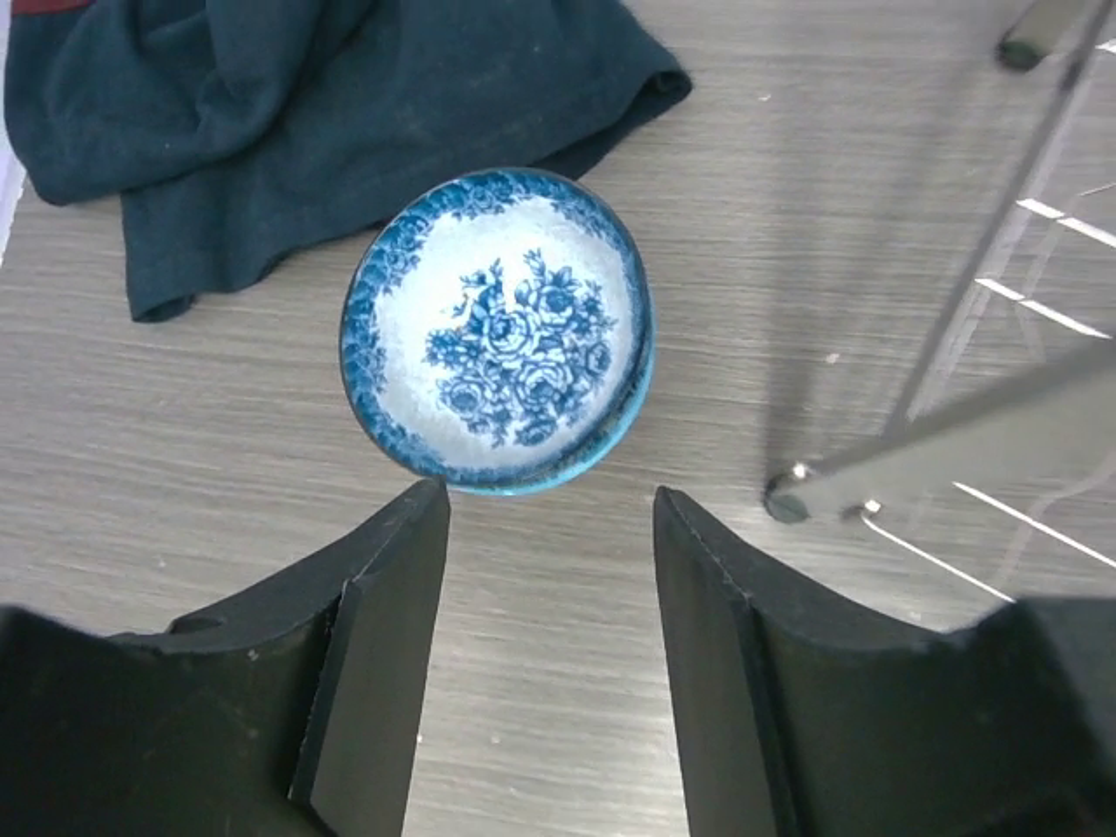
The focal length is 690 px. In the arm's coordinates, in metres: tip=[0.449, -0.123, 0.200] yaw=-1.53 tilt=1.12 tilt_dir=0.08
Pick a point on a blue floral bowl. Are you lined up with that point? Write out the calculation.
Blue floral bowl: at (497, 321)
Spot straight below the gripper: (584, 545)
Gap right in the image ≈ -0.029 m
Gap up in the image ≈ 0.079 m
Image right, in the arm's axes = (cos(yaw), sin(yaw)) = (cos(-1.53), sin(-1.53)) = (0.041, -0.999)
Image up, in the arm's axes = (-sin(yaw), cos(yaw)) = (0.999, 0.041)
Move = gap right × image right + gap up × image up = -0.029 × (0.041, -0.999) + 0.079 × (0.999, 0.041) = (0.078, 0.032) m
Target = tip + move = (0.449, -0.123) + (0.078, 0.032) = (0.527, -0.091) m
Distance to move = √(0.078² + 0.032²) = 0.084 m
Lined up (within 0.02 m)? 0.084 ≥ 0.02, so no
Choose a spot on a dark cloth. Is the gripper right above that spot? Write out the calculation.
Dark cloth: at (262, 129)
Spot straight below the gripper: (584, 545)
Gap right in the image ≈ -0.162 m
Gap up in the image ≈ 0.205 m
Image right, in the arm's axes = (cos(yaw), sin(yaw)) = (cos(-1.53), sin(-1.53)) = (0.041, -0.999)
Image up, in the arm's axes = (-sin(yaw), cos(yaw)) = (0.999, 0.041)
Move = gap right × image right + gap up × image up = -0.162 × (0.041, -0.999) + 0.205 × (0.999, 0.041) = (0.198, 0.170) m
Target = tip + move = (0.449, -0.123) + (0.198, 0.170) = (0.647, 0.047) m
Distance to move = √(0.198² + 0.170²) = 0.261 m
Lined up (within 0.02 m)? 0.261 ≥ 0.02, so no
